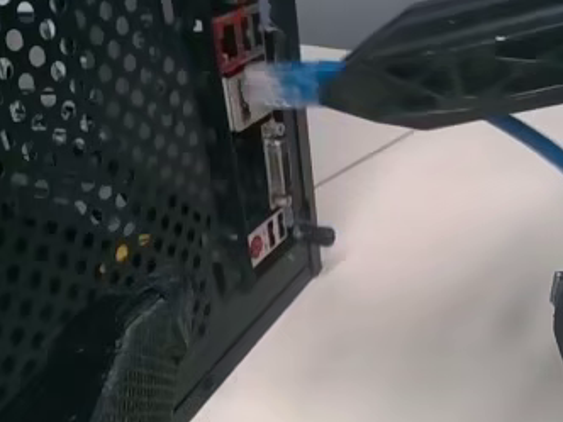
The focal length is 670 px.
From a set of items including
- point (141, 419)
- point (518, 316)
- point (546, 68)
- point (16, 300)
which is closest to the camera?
point (141, 419)

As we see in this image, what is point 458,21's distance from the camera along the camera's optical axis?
0.492 ft

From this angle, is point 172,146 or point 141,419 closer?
point 141,419

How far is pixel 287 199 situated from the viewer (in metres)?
0.29

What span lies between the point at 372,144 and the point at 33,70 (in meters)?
0.30

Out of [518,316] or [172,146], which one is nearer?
[172,146]

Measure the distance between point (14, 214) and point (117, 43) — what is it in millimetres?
58

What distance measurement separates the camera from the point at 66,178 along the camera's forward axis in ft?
0.61

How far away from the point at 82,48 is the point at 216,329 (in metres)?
0.12

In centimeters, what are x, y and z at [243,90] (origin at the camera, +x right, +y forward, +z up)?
(-1.4, 25.2, 4.5)

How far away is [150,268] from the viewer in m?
0.22

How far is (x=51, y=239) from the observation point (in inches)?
7.22

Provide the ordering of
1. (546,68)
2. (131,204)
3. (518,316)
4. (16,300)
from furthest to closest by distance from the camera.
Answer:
1. (518,316)
2. (131,204)
3. (16,300)
4. (546,68)

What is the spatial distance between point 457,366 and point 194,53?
15.2cm

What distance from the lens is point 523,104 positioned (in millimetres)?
149

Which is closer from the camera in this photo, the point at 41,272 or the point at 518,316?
the point at 41,272

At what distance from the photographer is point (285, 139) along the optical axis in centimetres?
28.2

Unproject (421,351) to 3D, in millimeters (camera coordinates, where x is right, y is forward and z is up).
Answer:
(57, 266, -57)

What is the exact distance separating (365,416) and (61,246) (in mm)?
123

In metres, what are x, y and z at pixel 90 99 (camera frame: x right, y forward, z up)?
(-0.053, 0.191, 0.031)

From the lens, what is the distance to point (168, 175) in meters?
0.22

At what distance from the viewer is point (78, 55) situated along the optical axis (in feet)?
0.60
